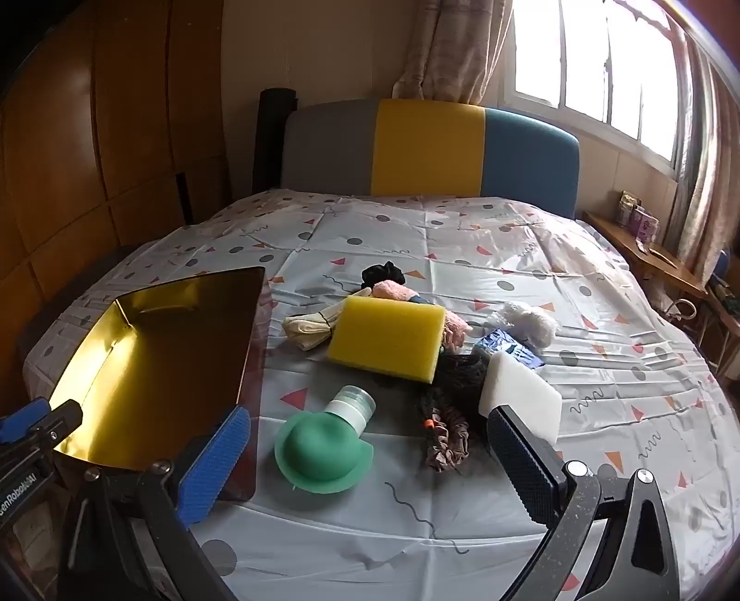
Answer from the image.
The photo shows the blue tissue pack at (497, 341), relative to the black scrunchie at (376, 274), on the right.
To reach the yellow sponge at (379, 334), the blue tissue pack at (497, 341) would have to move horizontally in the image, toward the left.
